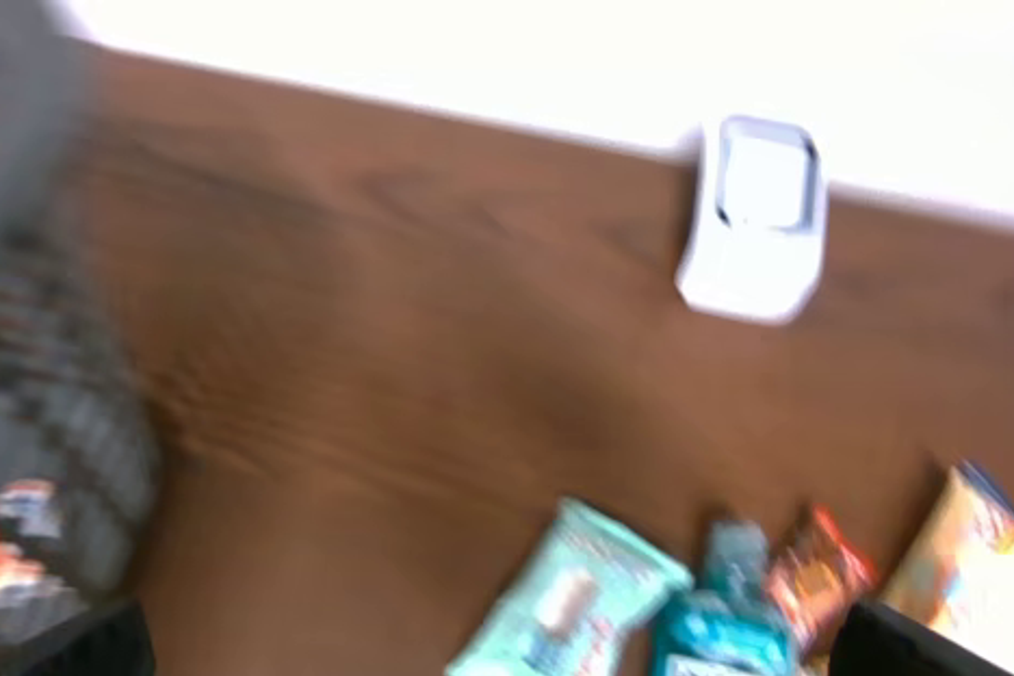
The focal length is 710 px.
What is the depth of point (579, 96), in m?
0.579
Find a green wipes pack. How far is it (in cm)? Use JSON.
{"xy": [596, 583], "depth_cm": 38.6}
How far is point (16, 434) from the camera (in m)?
0.245
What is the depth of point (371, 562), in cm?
41.4
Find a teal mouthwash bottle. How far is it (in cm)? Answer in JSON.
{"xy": [722, 642], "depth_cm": 36.7}
